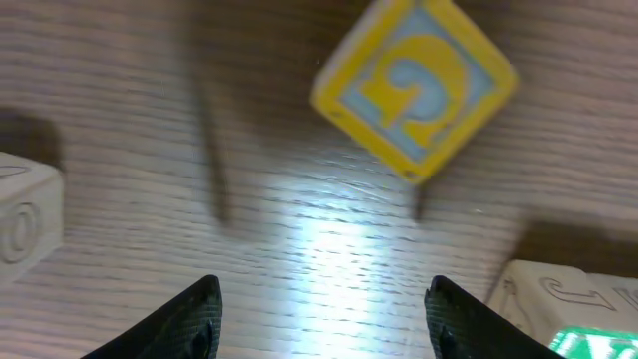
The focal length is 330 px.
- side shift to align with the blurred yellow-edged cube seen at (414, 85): right 1.9 cm
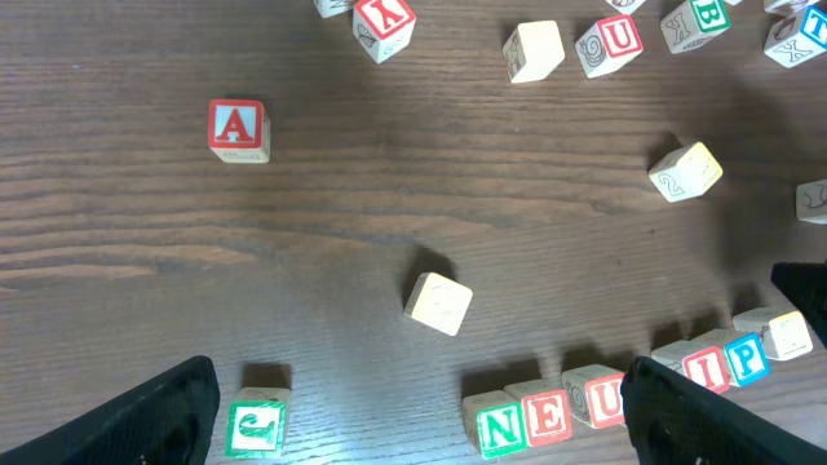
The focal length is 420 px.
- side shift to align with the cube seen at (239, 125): left 10.2 cm
